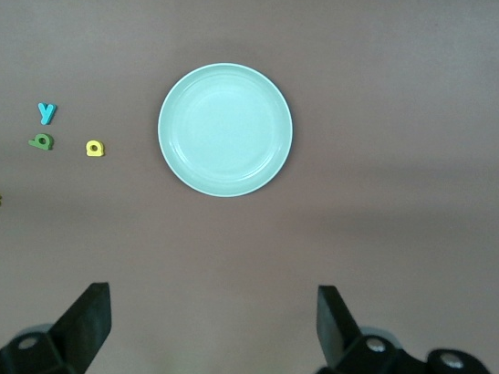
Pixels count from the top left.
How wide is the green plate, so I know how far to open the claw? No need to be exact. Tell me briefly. The green plate: about 20 cm.
